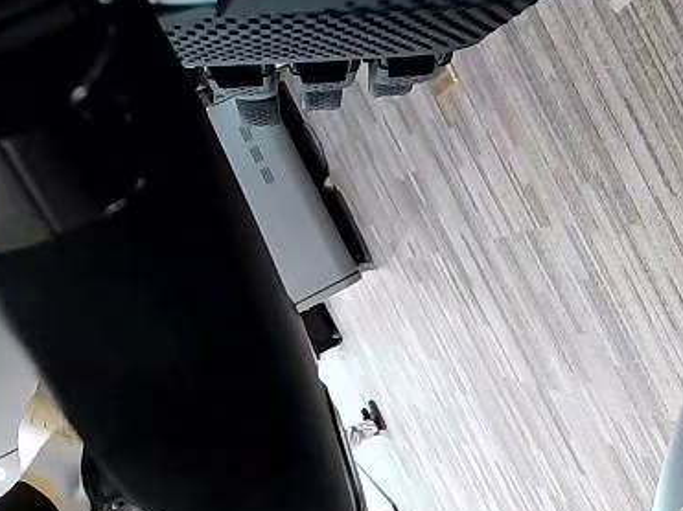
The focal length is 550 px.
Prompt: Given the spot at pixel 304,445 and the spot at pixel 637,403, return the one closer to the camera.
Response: the spot at pixel 304,445

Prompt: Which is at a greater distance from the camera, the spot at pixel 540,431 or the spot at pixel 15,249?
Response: the spot at pixel 540,431

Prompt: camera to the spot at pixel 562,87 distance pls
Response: 37.2 inches

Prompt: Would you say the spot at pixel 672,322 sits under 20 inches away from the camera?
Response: no

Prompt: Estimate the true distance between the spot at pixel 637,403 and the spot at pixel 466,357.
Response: 25.2 inches

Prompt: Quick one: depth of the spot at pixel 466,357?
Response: 69.0 inches

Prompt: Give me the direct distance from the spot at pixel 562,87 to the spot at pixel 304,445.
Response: 38.4 inches

